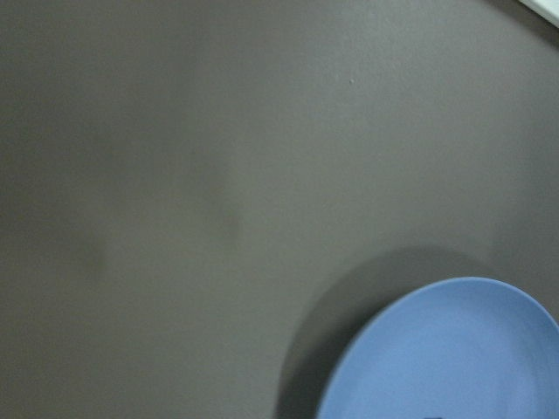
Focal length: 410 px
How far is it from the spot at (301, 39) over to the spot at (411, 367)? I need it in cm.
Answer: 22.8
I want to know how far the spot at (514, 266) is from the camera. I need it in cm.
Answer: 30.9
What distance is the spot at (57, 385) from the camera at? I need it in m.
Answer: 0.211
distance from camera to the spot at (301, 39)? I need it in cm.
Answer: 25.1
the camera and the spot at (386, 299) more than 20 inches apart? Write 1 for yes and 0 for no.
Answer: 0
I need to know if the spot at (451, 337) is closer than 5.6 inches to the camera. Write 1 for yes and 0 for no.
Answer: 0
